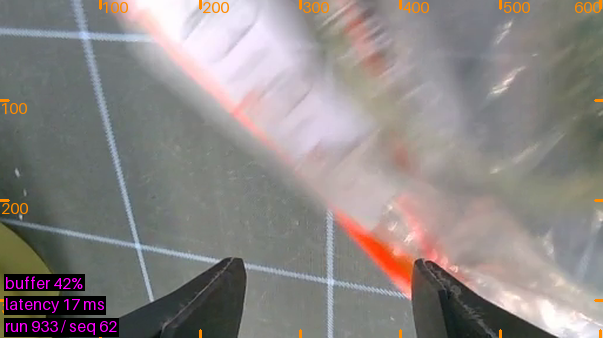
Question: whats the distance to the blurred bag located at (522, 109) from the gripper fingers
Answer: about 0.089 metres

